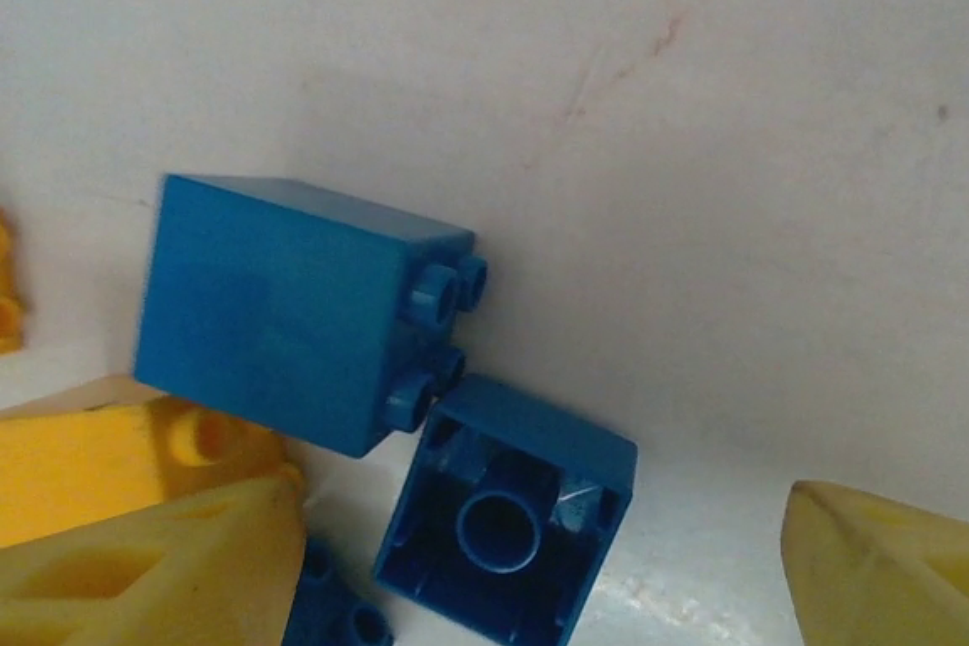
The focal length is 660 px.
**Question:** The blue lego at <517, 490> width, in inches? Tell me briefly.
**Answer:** The blue lego at <517, 490> measures 1.2 in across.

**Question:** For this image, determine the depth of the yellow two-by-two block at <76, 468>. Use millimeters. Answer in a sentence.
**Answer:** The camera is separated from the yellow two-by-two block at <76, 468> by 102 mm.

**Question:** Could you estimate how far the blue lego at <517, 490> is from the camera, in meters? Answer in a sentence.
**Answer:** The blue lego at <517, 490> is at a depth of 0.098 m.

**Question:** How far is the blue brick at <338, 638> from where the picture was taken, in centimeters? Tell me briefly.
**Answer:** The blue brick at <338, 638> sits 11.5 cm from the camera.

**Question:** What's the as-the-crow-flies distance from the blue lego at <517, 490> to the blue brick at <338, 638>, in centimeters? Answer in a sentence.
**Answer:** The distance of the blue lego at <517, 490> from the blue brick at <338, 638> is about 4.8 cm.

